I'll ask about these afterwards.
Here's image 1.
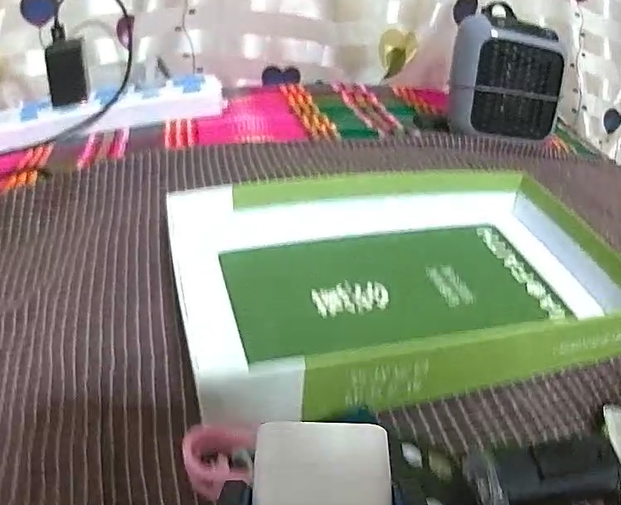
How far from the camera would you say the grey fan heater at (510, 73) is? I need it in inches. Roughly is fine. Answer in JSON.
{"value_in": 17}

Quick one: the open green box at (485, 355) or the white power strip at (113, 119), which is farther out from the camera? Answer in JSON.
{"value": "white power strip"}

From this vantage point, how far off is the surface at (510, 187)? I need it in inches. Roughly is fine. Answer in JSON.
{"value_in": 13}

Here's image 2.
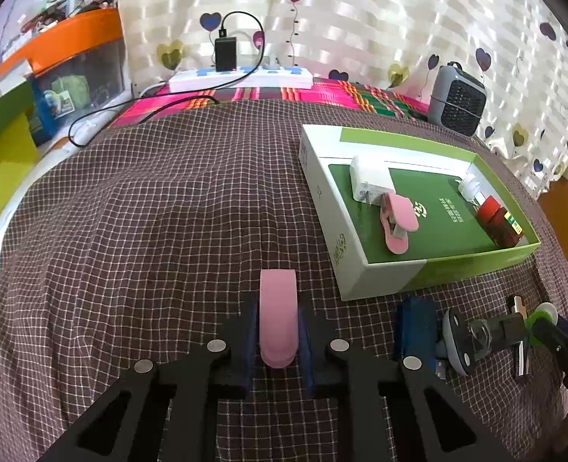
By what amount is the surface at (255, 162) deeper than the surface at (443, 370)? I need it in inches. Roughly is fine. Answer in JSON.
{"value_in": 4}

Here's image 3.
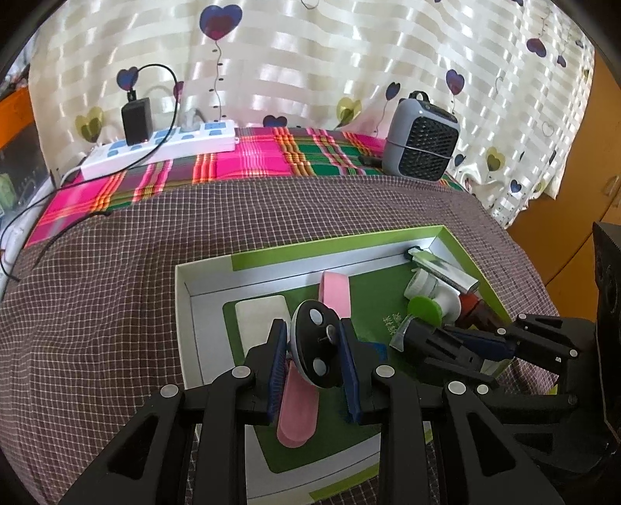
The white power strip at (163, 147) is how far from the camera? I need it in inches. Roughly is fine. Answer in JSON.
{"value_in": 10}

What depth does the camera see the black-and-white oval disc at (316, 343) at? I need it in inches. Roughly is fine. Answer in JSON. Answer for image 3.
{"value_in": 4}

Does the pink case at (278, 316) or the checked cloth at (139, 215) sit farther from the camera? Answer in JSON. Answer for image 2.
{"value": "checked cloth"}

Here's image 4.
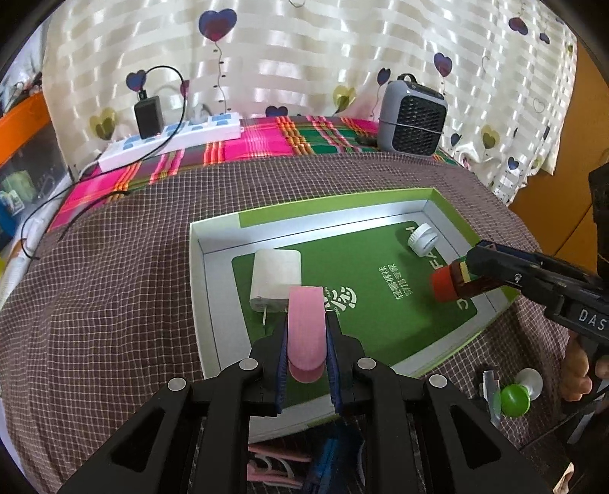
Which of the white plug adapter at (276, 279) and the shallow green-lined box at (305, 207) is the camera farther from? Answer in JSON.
{"value": "shallow green-lined box"}

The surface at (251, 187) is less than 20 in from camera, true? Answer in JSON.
{"value": true}

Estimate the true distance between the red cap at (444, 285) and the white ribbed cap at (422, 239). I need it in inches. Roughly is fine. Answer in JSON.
{"value_in": 2}

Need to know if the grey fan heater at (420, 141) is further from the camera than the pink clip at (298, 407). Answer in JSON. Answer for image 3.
{"value": true}

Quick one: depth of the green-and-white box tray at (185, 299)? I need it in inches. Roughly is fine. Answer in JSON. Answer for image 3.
{"value_in": 5}

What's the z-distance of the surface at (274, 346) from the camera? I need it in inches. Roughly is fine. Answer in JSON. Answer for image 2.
{"value_in": 4}

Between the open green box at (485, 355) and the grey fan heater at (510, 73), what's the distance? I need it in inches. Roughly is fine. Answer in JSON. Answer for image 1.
{"value_in": 13}

